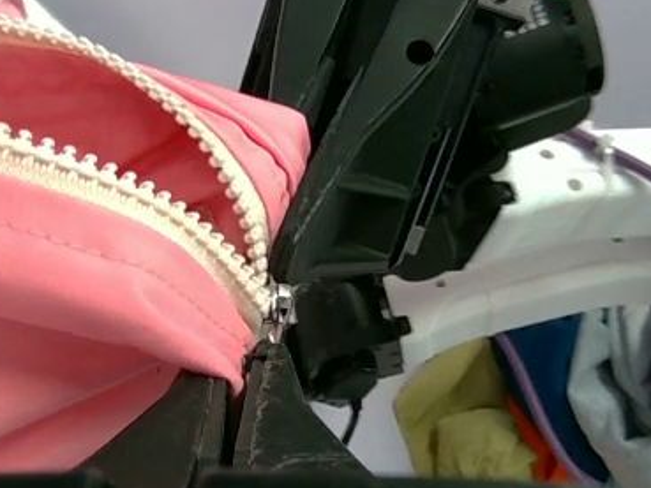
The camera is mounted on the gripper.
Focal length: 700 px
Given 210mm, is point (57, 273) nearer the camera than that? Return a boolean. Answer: True
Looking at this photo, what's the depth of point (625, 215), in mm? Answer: 405mm.
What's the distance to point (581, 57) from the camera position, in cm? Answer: 29.7cm.
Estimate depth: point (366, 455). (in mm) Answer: 664mm.
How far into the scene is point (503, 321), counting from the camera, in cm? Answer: 48.3cm.
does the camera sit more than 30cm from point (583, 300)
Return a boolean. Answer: True
